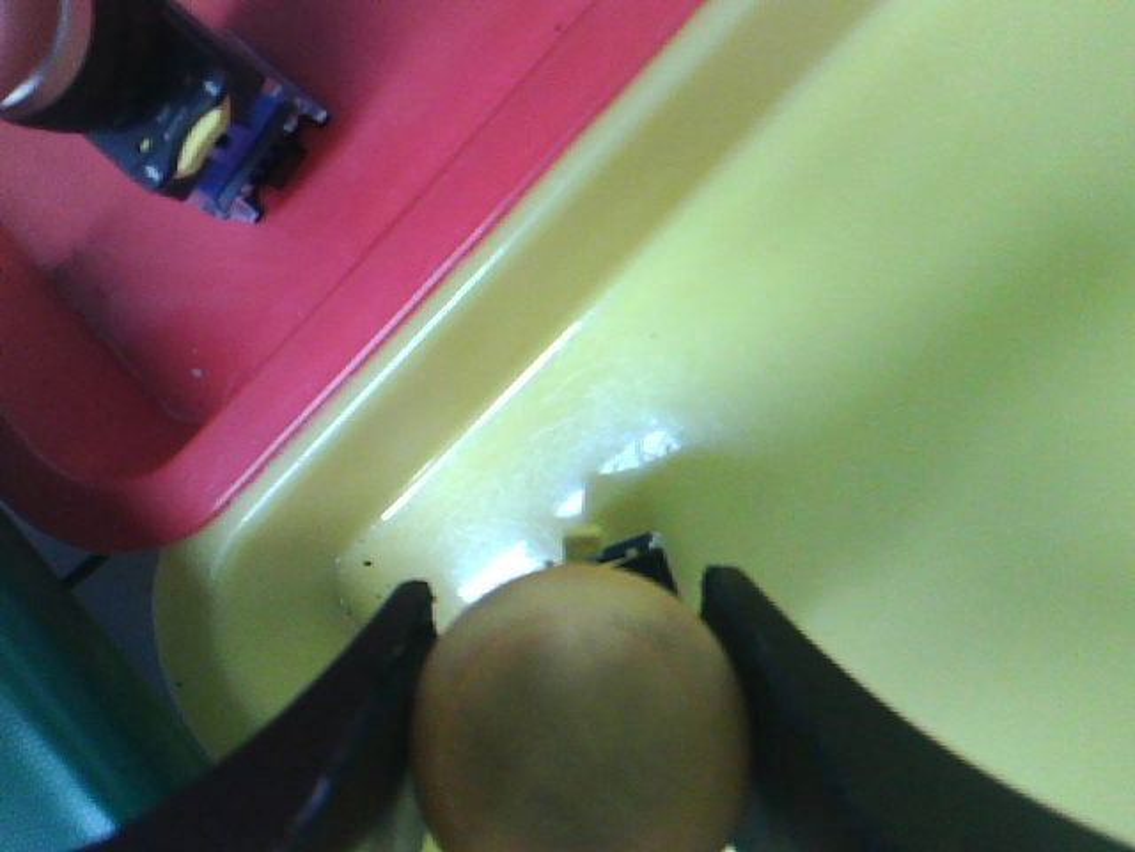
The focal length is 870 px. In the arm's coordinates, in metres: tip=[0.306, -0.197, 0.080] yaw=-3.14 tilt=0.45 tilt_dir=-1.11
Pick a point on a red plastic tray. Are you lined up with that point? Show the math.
Red plastic tray: at (174, 338)
Going straight down, the gripper lands at: (584, 644)
Gap right in the image ≈ -0.107 m
Gap up in the image ≈ 0.052 m
Image right, in the arm's axes = (cos(yaw), sin(yaw)) = (cos(-3.14), sin(-3.14)) = (-1.000, -0.002)
Image up, in the arm's axes = (-sin(yaw), cos(yaw)) = (0.002, -1.000)
Move = gap right · image right + gap up · image up = -0.107 · (-1.000, -0.002) + 0.052 · (0.002, -1.000) = (0.107, -0.052) m
Goal = tip + move = (0.306, -0.197) + (0.107, -0.052) = (0.413, -0.249) m
Distance to move = √(0.107² + (-0.052)²) = 0.119 m
Lined up (within 0.02 m)? 0.119 ≥ 0.02, so no
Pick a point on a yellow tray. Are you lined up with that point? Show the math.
Yellow tray: at (802, 327)
Going straight down, the gripper lands at: (584, 644)
Gap right in the image ≈ 0.031 m
Gap up in the image ≈ 0.048 m
Image right, in the arm's axes = (cos(yaw), sin(yaw)) = (cos(-3.14), sin(-3.14)) = (-1.000, -0.002)
Image up, in the arm's axes = (-sin(yaw), cos(yaw)) = (0.002, -1.000)
Move = gap right · image right + gap up · image up = 0.031 · (-1.000, -0.002) + 0.048 · (0.002, -1.000) = (-0.031, -0.048) m
Goal = tip + move = (0.306, -0.197) + (-0.031, -0.048) = (0.275, -0.245) m
Distance to move = √((-0.031)² + (-0.048)²) = 0.057 m
Lined up (within 0.02 m)? 0.057 ≥ 0.02, so no
